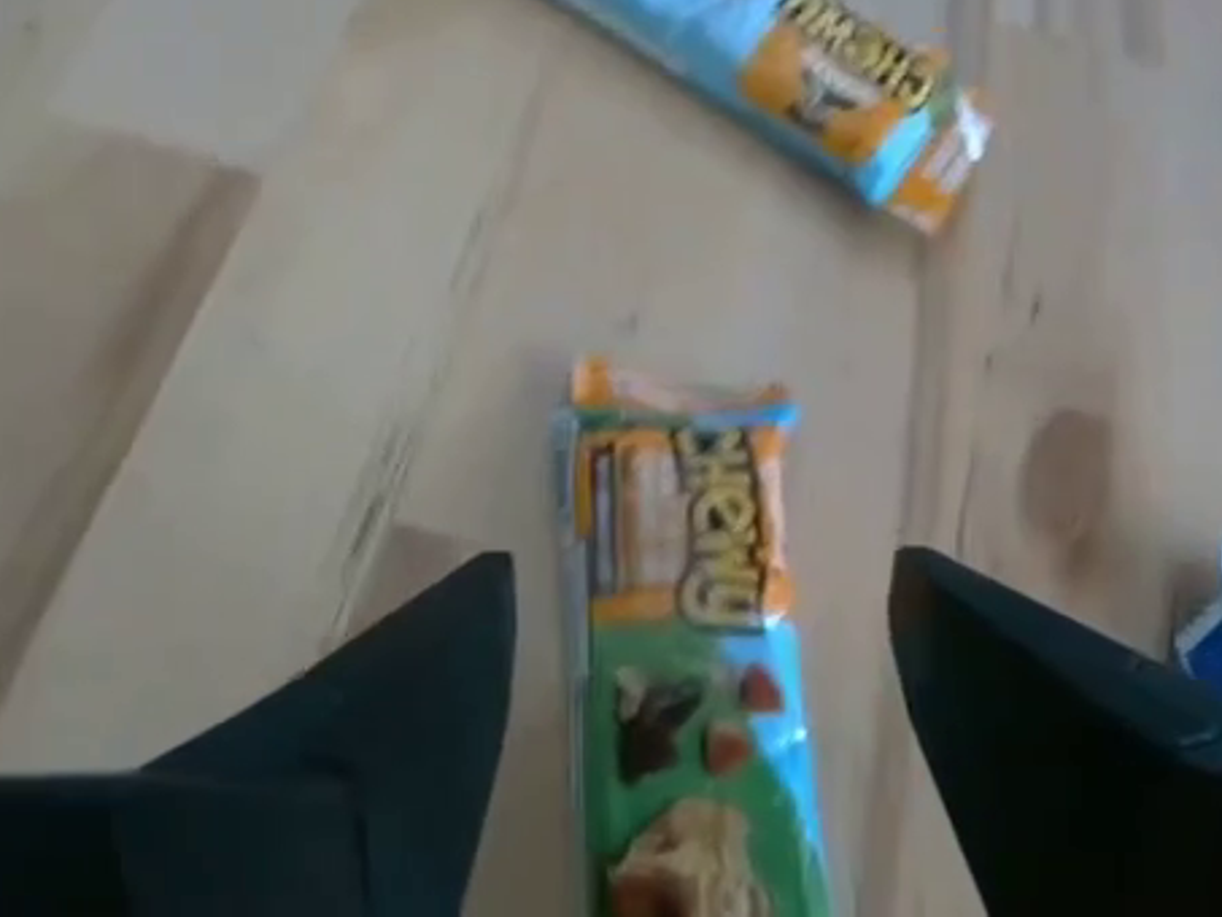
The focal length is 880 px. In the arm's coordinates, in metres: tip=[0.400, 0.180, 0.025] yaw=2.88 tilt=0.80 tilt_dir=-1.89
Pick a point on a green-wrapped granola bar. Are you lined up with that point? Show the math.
Green-wrapped granola bar: pixel (689, 651)
Spot straight below the gripper: (689, 613)
Gap right in the picture: about 0.000 m
Gap up in the picture: about -0.005 m
Picture right, in the arm's axes = (cos(yaw), sin(yaw)) = (cos(2.88), sin(2.88)) = (-0.966, 0.259)
Picture up, in the arm's axes = (-sin(yaw), cos(yaw)) = (-0.259, -0.966)
Move = gap right * picture right + gap up * picture up = 0.000 * (-0.966, 0.259) + (-0.005) * (-0.259, -0.966) = (0.001, 0.005) m
Target = tip + move = (0.400, 0.180) + (0.001, 0.005) = (0.401, 0.185) m
Distance to move = sqrt(0.001^2 + 0.005^2) = 0.005 m
Lined up (within 0.02 m)? 0.005 < 0.02, so yes
